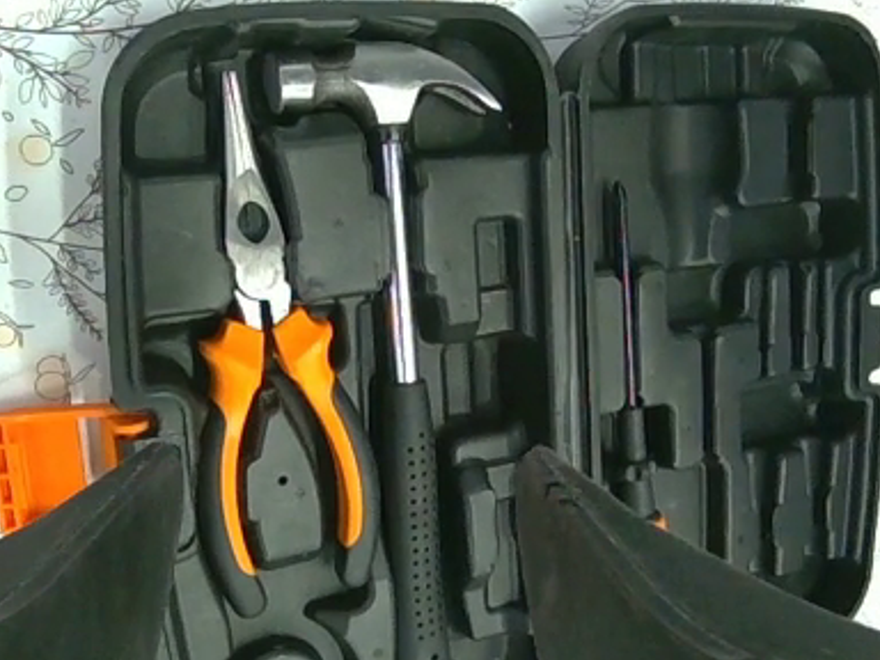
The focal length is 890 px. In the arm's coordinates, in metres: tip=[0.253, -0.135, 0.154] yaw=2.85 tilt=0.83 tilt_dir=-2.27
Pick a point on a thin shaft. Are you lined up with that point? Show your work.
Thin shaft: pixel (399, 289)
Going straight down, the gripper lands at: (185, 361)
Gap right in the image ≈ 0.068 m
Gap up in the image ≈ 0.019 m
Image right, in the arm's axes = (cos(yaw), sin(yaw)) = (cos(2.85), sin(2.85)) = (-0.958, 0.287)
Image up, in the arm's axes = (-sin(yaw), cos(yaw)) = (-0.287, -0.958)
Move = gap right × image right + gap up × image up = 0.068 × (-0.958, 0.287) + 0.019 × (-0.287, -0.958) = (-0.071, 0.001) m
New position = tip + move = (0.253, -0.135) + (-0.071, 0.001) = (0.182, -0.134) m
Distance to move = √((-0.071)² + 0.001²) = 0.071 m
Lined up (within 0.02 m)? 0.071 ≥ 0.02, so no
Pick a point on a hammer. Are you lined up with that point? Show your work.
Hammer: pixel (374, 81)
Going straight down, the gripper lands at: (185, 361)
Gap right in the image ≈ 0.058 m
Gap up in the image ≈ 0.082 m
Image right, in the arm's axes = (cos(yaw), sin(yaw)) = (cos(2.85), sin(2.85)) = (-0.958, 0.287)
Image up, in the arm's axes = (-sin(yaw), cos(yaw)) = (-0.287, -0.958)
Move = gap right × image right + gap up × image up = 0.058 × (-0.958, 0.287) + 0.082 × (-0.287, -0.958) = (-0.079, -0.062) m
New position = tip + move = (0.253, -0.135) + (-0.079, -0.062) = (0.174, -0.197) m
Distance to move = √((-0.079)² + (-0.062)²) = 0.100 m
Lined up (within 0.02 m)? 0.100 ≥ 0.02, so no
